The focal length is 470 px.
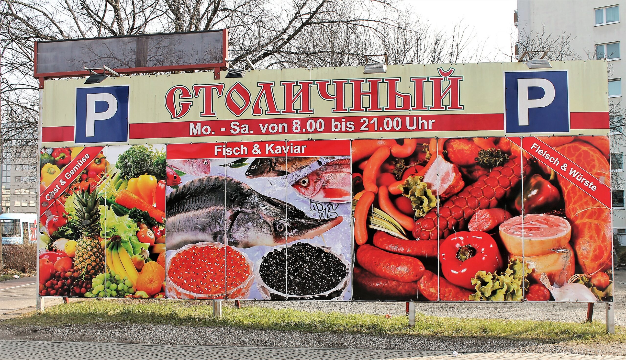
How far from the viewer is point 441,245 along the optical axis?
7.23 metres

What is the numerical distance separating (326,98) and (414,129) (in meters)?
1.48

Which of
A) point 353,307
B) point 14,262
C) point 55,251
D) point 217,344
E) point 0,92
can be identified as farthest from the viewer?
point 14,262

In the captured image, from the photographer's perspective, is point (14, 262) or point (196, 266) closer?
point (196, 266)

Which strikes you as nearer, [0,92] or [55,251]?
[55,251]

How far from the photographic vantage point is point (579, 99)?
23.9 feet

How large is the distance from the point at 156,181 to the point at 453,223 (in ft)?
15.9

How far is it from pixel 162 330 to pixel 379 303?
5189 millimetres

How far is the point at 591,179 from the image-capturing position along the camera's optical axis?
23.4 ft

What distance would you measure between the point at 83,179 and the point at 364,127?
16.0 feet

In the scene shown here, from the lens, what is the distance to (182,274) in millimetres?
7793

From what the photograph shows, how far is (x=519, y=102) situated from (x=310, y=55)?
8.18 meters

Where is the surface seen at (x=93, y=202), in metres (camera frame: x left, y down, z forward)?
(3.73, 0.38, 8.05)

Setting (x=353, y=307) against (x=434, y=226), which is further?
(x=353, y=307)

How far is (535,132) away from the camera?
286 inches

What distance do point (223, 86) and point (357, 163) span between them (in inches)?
101

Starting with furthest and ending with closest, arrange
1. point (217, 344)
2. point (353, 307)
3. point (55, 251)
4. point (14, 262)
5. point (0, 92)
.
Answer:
point (14, 262) > point (0, 92) > point (353, 307) > point (55, 251) > point (217, 344)

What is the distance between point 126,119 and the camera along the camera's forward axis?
8070 mm

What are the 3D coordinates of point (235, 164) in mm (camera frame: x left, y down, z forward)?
(1264, -249, 7711)

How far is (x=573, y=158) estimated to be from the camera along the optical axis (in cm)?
719

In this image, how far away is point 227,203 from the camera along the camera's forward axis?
25.2ft

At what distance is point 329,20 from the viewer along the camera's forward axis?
14.5 meters

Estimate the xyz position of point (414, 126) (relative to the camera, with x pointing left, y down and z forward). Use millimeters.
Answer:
(-1589, -845, 7426)
